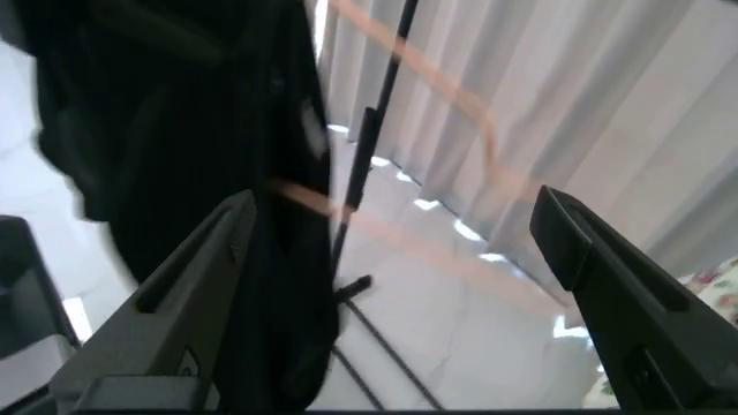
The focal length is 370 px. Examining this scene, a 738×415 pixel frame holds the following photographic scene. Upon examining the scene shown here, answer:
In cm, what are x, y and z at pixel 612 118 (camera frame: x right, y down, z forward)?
(68.8, -24.8, 103.1)

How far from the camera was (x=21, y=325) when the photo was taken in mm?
384

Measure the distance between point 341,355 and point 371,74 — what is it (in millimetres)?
1194

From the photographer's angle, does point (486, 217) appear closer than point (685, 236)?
No

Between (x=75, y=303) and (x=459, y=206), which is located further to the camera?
(x=459, y=206)

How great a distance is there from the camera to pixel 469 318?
134.9 cm

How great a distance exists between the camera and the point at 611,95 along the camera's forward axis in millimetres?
1011

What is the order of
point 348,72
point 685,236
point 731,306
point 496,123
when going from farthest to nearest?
point 348,72, point 496,123, point 685,236, point 731,306

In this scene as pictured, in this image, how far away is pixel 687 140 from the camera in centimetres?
91.8

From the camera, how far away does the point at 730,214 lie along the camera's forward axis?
914 mm

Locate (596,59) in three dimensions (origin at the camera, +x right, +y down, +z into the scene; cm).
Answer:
(62.7, -40.2, 100.6)

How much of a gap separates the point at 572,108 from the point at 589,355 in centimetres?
86.4

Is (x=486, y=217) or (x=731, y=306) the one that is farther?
(x=486, y=217)

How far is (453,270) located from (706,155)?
2.801ft

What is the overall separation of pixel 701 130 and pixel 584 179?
0.31 meters

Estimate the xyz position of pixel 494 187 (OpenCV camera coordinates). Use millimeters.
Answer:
(499, -77, 1457)

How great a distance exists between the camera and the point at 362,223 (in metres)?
1.59

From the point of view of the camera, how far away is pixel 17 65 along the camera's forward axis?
74.14 inches

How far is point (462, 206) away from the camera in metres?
1.66

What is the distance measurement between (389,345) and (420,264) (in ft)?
1.25

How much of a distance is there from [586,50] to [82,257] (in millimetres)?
1657

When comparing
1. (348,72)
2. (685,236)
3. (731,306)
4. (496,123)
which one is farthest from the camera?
(348,72)

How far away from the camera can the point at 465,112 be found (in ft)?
4.67
